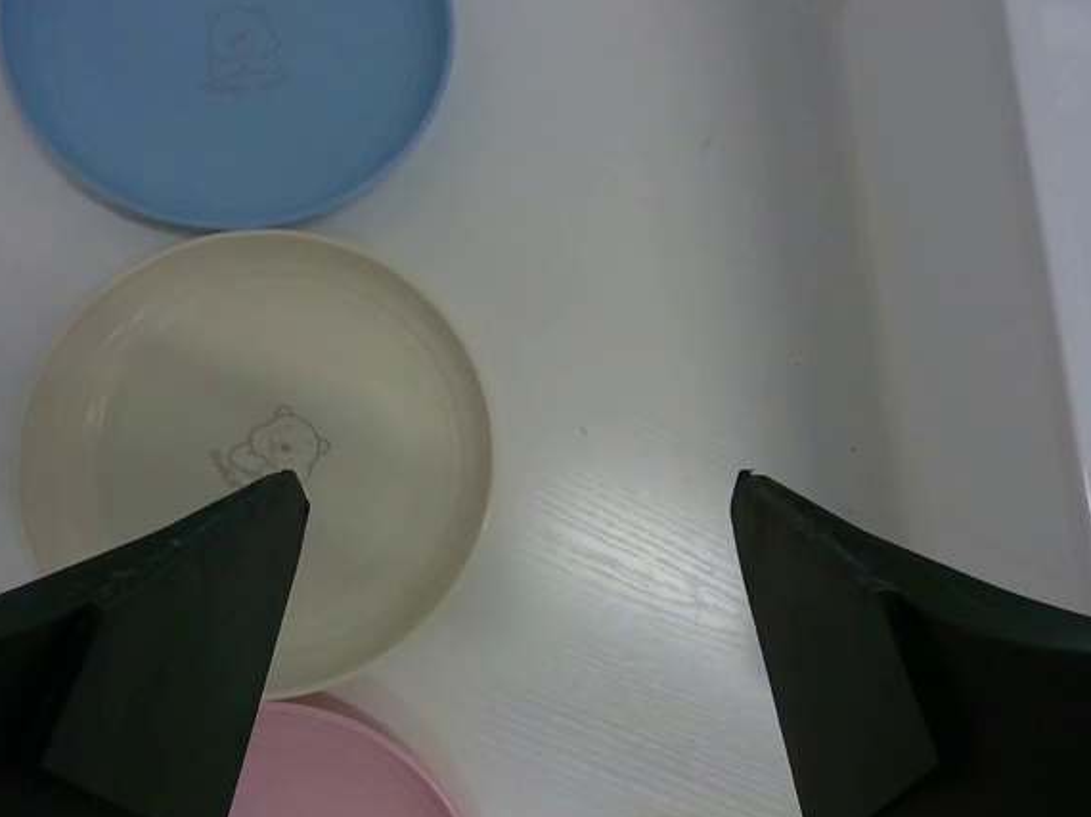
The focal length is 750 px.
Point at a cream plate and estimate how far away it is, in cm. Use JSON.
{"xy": [255, 454], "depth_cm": 33.5}
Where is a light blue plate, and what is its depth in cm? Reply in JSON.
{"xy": [226, 71], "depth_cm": 35.6}
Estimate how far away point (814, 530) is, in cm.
10.7
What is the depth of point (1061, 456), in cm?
24.4
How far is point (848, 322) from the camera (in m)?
0.38
